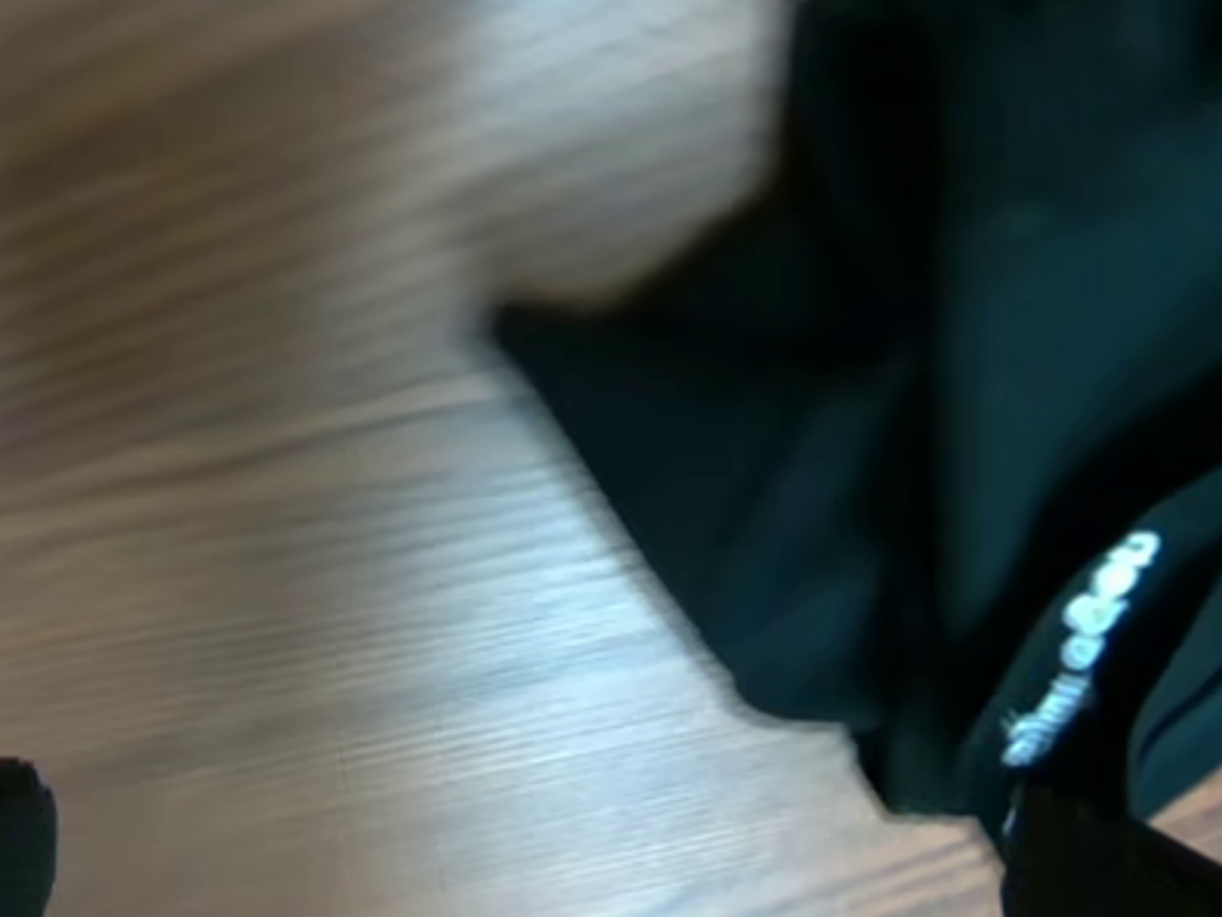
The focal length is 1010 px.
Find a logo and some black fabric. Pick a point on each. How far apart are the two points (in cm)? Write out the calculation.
Logo: at (1093, 612), depth ≈ 18.2 cm
Black fabric: at (1100, 307), depth ≈ 17.0 cm
Gap across the image ≈ 5.4 cm
Depth gap = 18.2 - 17.0 = 1.2 cm
Straight-line distance = sqrt(gap across the image^2 + depth gap^2) = sqrt(5.4^2 + 1.2^2) = 5.5 cm
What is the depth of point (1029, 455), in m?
0.179
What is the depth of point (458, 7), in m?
0.167
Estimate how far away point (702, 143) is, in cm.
18.2
